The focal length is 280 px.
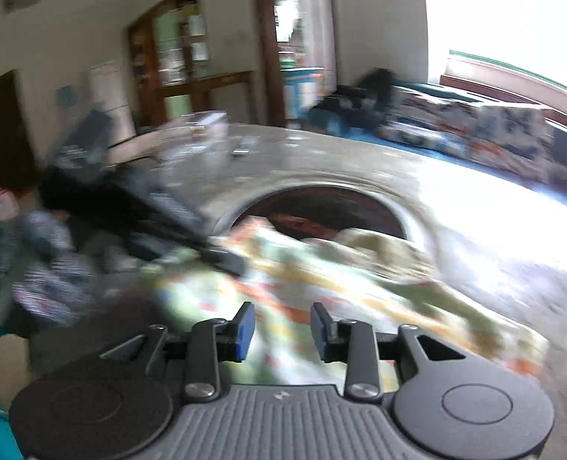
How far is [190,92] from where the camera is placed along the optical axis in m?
2.432

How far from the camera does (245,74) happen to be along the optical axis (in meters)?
2.477

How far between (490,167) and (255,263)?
1635 mm

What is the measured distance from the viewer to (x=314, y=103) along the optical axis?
152.0 centimetres

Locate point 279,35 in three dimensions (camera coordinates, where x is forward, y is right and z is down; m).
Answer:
(2.295, -0.039, -1.942)

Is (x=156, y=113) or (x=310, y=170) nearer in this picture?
(x=310, y=170)

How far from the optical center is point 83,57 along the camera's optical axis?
2.755m

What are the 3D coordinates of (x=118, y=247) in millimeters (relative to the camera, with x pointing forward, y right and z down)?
(181, -122, 12)

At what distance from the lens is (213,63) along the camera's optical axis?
2706 mm

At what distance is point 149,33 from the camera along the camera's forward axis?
10.207ft

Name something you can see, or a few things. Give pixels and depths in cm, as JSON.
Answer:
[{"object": "blurred garment", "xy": [319, 282], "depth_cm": 23.3}]

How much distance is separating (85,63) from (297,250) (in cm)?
467.0

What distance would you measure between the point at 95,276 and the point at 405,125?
1816mm

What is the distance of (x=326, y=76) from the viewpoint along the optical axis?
12.524 feet

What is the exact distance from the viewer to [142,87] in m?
3.754

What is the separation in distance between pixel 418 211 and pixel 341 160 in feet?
0.680

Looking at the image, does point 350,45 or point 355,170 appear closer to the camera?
point 355,170

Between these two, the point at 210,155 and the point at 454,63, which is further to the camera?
the point at 454,63
